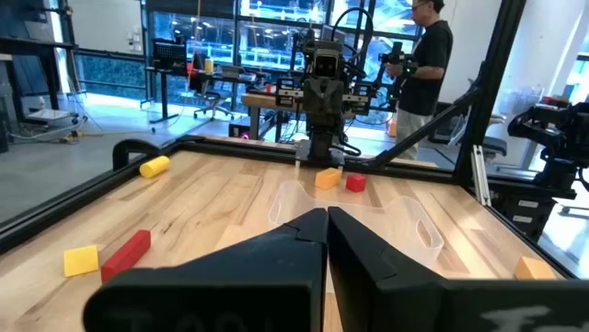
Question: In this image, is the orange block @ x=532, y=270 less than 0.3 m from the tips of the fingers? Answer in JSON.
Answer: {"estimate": false}

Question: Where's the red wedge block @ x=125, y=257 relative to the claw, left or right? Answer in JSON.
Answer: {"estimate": "left"}

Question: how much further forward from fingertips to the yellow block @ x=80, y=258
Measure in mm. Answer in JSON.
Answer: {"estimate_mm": 179}

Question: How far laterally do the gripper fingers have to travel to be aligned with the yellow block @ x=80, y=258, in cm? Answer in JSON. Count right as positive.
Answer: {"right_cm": -25.4}

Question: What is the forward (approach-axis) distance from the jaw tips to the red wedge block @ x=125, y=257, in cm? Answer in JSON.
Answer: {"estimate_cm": 17.9}

